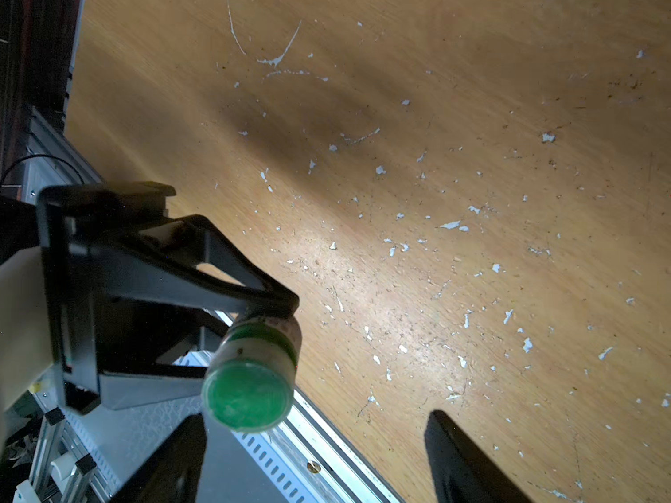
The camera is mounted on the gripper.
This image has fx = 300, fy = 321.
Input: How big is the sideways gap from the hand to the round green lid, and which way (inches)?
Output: left: 0.8 inches
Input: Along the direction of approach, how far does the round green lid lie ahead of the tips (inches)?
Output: 0.4 inches
